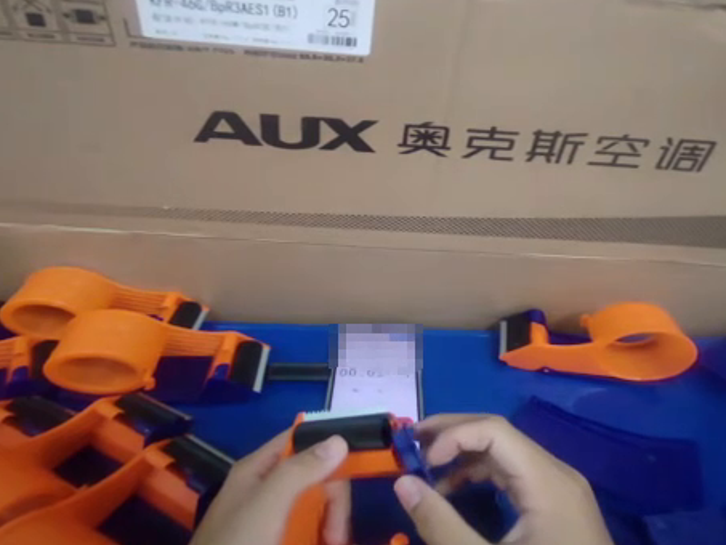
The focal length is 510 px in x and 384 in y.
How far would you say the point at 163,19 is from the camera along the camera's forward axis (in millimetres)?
291

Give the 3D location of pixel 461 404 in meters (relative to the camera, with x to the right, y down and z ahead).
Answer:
(0.082, 0.138, 0.455)

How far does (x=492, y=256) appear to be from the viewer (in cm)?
46.3

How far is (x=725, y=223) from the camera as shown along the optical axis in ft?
1.37

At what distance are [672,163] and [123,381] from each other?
47.8cm

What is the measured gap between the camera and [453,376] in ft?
1.56

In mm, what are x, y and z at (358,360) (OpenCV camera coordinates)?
(-2, 99, 493)

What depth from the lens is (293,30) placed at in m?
0.29

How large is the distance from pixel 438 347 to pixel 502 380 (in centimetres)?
6.7

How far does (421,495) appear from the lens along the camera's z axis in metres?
0.29

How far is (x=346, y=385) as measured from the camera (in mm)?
471

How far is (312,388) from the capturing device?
0.47 metres

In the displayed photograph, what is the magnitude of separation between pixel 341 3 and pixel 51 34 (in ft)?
0.61

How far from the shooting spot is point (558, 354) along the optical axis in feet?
1.54

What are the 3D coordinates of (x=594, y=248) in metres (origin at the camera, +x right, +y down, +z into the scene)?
(0.207, -0.027, 0.449)

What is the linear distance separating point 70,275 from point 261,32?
1.139 ft

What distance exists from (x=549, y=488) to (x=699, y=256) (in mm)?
318
